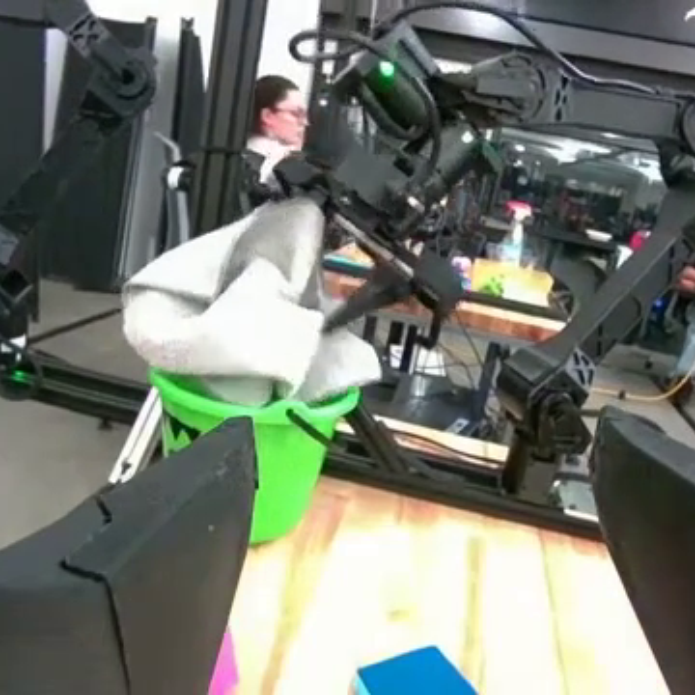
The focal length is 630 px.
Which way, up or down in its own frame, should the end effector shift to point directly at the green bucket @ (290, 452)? down
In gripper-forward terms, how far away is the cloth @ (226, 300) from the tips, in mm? 316 mm
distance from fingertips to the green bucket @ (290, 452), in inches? 14.5 in
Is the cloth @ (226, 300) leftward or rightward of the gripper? left
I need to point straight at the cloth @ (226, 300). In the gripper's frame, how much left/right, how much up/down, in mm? left: 113 mm / down: 68 mm
